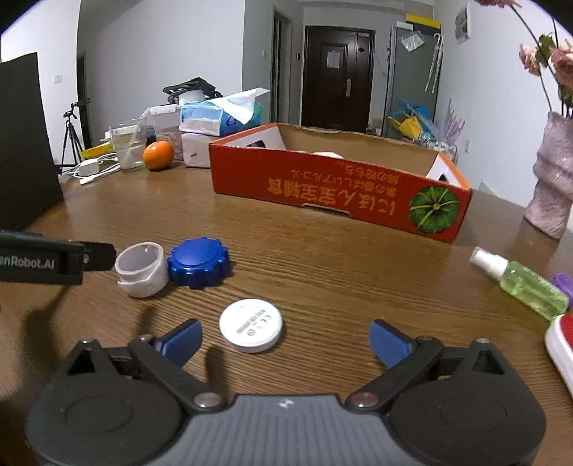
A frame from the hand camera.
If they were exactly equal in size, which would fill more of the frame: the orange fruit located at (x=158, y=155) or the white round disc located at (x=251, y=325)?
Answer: the white round disc
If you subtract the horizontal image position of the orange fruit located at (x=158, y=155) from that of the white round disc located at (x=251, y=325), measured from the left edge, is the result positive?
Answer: yes
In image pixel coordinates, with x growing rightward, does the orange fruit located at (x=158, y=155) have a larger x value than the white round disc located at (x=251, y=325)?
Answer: no
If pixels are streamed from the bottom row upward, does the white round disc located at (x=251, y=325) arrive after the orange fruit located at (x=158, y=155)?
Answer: no
